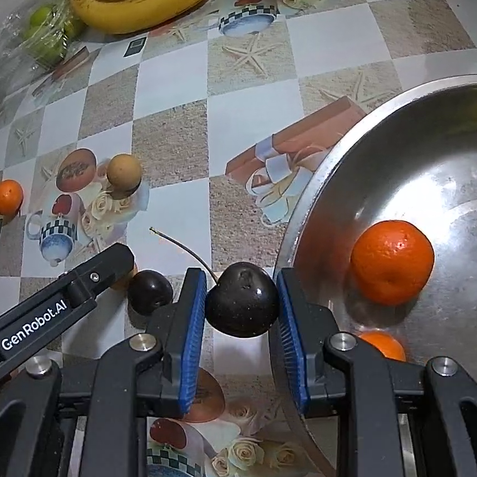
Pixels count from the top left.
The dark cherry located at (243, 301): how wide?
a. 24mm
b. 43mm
a. 24mm
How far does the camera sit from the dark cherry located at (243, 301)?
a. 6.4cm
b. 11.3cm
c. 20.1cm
b. 11.3cm
